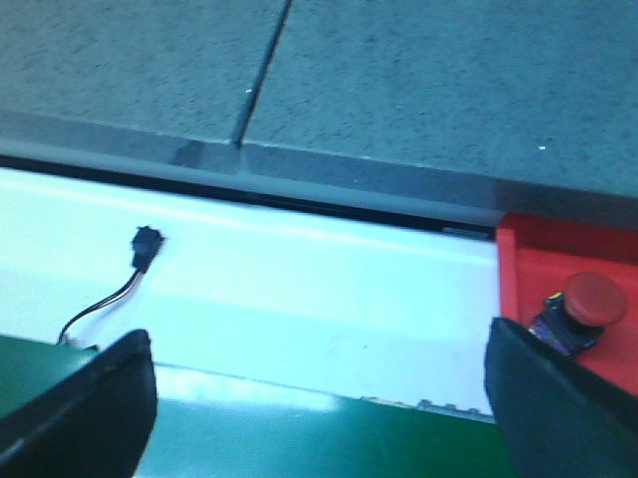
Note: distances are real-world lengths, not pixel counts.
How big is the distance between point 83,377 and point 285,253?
331 mm

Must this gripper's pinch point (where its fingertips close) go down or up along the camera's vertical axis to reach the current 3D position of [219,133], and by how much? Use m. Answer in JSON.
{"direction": "up", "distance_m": 0.105}

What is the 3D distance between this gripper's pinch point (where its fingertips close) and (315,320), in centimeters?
27.2

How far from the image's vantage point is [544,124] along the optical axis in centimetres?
37.5

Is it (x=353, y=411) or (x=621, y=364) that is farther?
(x=621, y=364)

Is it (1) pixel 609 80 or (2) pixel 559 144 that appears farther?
(1) pixel 609 80

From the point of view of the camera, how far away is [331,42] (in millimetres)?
442

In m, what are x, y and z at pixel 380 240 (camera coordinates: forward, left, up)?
(0.426, -0.051, -0.010)

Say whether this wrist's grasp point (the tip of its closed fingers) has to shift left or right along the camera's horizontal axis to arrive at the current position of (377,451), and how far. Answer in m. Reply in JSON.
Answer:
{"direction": "right", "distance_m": 0.029}

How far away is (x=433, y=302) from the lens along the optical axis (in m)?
0.393

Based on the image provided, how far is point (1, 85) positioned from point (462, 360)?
1.428 ft

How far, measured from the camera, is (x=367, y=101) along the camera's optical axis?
0.394 metres

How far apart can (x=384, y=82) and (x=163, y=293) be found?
25.2 cm

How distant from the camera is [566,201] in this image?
1.148 feet

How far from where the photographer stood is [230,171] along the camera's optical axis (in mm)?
405

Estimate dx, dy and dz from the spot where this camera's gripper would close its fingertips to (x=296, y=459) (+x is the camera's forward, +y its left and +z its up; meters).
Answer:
(0.151, 0.015, -0.094)

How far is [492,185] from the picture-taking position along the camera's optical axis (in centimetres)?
35.4

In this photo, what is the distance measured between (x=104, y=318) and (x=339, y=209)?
215mm

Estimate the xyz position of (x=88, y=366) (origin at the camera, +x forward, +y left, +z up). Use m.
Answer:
(0.095, 0.045, -0.027)

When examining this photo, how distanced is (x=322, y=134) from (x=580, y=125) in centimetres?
19.6

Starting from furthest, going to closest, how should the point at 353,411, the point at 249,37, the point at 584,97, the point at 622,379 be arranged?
the point at 249,37 > the point at 584,97 > the point at 622,379 > the point at 353,411

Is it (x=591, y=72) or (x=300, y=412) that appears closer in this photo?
(x=300, y=412)

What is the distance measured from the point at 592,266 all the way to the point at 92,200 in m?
0.442

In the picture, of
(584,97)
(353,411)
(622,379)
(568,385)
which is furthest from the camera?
(584,97)

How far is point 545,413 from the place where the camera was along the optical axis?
90 mm

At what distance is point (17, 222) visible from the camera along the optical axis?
1.449 ft

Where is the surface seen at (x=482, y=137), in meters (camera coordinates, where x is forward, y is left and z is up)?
(0.369, -0.121, 0.068)
